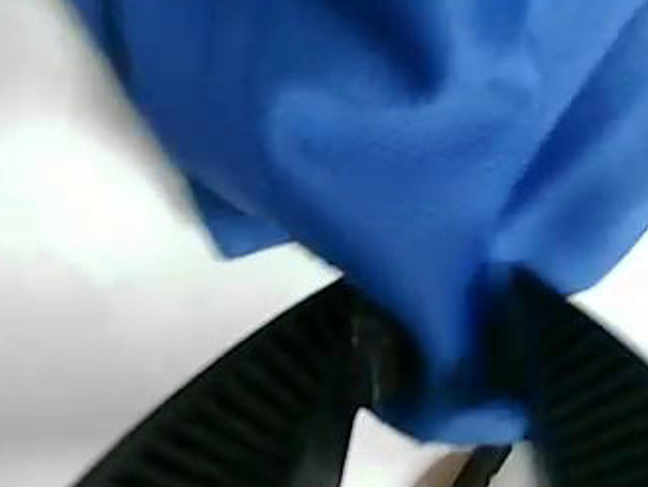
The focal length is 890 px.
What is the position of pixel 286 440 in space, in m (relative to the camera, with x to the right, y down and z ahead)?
(-0.004, 0.021, 0.099)

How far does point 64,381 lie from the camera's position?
19.7 cm

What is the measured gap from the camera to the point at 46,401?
20.0 cm

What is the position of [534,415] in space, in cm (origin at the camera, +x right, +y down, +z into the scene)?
(2.4, 1.9, 10.0)

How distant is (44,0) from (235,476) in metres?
0.080

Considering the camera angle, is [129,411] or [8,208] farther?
[129,411]

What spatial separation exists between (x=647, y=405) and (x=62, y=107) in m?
0.102

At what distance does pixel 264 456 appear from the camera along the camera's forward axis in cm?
9.7

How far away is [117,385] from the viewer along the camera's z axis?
198 mm

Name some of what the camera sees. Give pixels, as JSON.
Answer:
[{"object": "blue shirt", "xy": [465, 89]}]

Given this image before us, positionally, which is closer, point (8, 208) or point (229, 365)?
point (229, 365)

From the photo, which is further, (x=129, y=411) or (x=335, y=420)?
(x=129, y=411)

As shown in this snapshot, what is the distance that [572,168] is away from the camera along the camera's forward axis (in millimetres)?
145

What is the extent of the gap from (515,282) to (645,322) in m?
0.085

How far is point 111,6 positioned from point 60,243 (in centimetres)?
6.2

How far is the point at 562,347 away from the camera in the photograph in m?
0.110

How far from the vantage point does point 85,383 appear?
19.7cm

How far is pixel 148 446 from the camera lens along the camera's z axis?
0.324 feet
